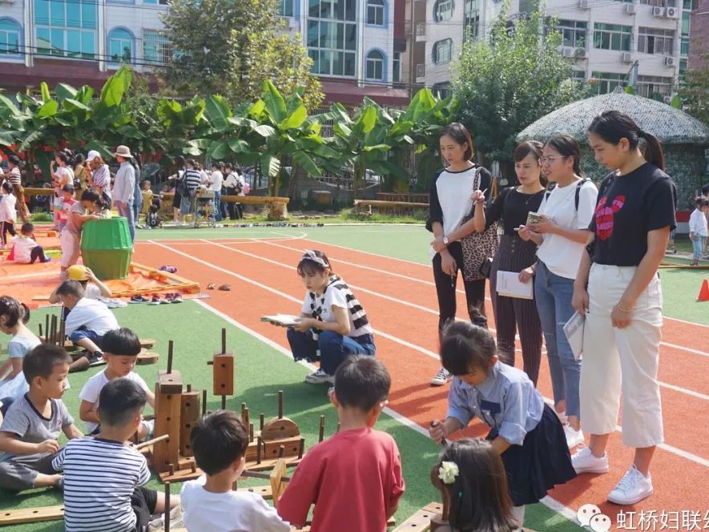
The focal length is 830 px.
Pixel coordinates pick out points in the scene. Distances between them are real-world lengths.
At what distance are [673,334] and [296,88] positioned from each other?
83.1ft

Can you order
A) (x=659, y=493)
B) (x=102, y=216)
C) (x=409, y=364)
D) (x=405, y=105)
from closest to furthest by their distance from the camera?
(x=659, y=493)
(x=409, y=364)
(x=102, y=216)
(x=405, y=105)

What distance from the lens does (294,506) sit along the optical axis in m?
3.27

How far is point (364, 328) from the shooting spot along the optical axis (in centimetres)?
667

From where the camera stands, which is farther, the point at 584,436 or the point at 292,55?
the point at 292,55

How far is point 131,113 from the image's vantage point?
1083 inches

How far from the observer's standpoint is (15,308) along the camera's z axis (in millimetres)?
6090

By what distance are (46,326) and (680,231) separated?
20936 millimetres

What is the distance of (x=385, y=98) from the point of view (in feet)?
156

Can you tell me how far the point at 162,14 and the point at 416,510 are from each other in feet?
124

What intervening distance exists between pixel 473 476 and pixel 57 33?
43.8 m

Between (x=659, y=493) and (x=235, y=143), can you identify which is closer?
(x=659, y=493)

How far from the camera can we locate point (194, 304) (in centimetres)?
1075

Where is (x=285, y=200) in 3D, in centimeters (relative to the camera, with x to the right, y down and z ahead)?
(-221, -209, 2677)

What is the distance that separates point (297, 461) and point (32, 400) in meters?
1.57

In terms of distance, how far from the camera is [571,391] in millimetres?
5403

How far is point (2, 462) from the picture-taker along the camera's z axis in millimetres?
4607

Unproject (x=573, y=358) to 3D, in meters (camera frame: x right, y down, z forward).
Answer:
(1.40, 0.59, 5.32)

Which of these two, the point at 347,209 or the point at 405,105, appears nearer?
the point at 347,209

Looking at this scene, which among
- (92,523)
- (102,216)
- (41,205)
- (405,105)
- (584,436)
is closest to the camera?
(92,523)

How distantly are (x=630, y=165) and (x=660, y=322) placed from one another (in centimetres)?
86

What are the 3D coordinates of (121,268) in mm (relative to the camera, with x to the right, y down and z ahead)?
(-3328, 29, 11933)

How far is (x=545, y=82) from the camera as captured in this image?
102 ft
